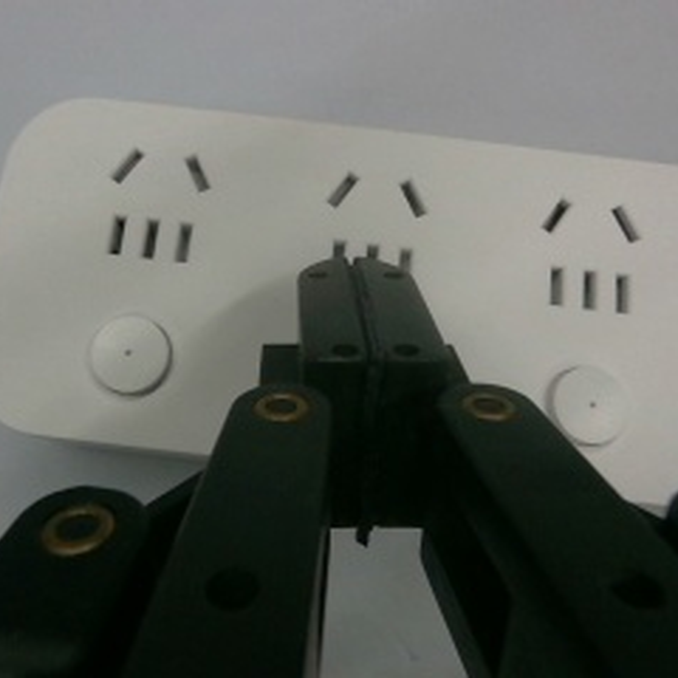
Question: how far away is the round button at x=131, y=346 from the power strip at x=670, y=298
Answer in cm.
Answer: 10.3 centimeters

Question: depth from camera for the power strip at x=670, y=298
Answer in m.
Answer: 0.117 meters

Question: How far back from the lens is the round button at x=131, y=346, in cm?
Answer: 11.2 centimeters

